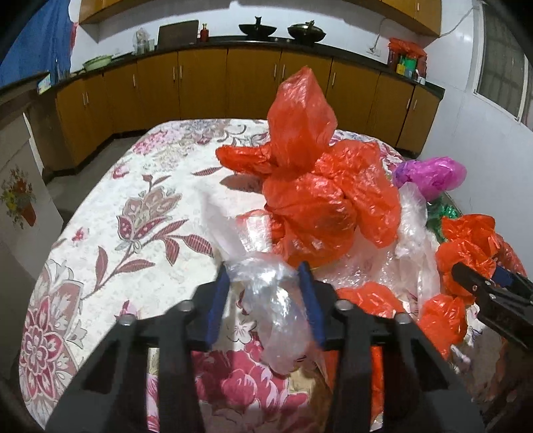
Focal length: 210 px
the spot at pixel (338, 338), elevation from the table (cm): 6.9
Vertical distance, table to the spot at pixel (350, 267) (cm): 1.6
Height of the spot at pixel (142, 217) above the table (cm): 0.0
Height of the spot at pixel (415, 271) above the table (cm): 2.3
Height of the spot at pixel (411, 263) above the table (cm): 3.0
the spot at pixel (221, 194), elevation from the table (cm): 0.0
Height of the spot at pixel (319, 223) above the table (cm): 4.7
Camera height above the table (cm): 14.2
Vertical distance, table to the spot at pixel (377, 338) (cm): 6.7
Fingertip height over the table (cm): 2.5
